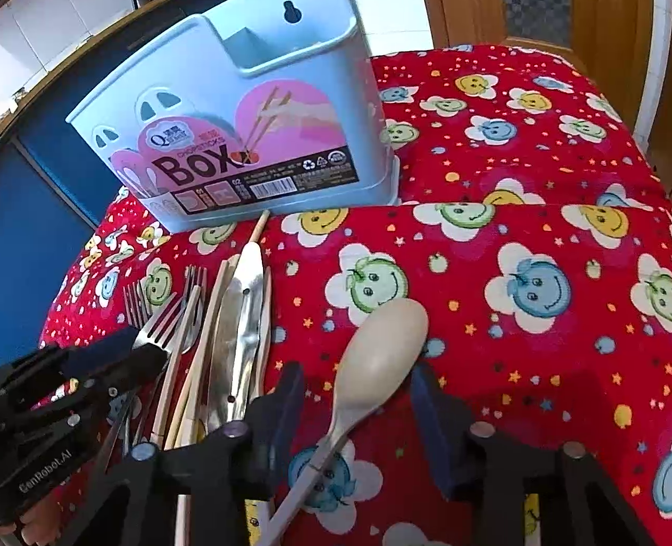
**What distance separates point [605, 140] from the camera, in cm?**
15.5 cm, roughly.

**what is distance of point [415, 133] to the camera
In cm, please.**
Around 22.1 cm.

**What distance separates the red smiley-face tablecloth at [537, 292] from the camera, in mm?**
It's 117 mm away.

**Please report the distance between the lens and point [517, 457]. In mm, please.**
That's 60 mm.

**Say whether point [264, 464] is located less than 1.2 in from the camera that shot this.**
no

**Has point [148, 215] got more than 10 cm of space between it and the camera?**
yes

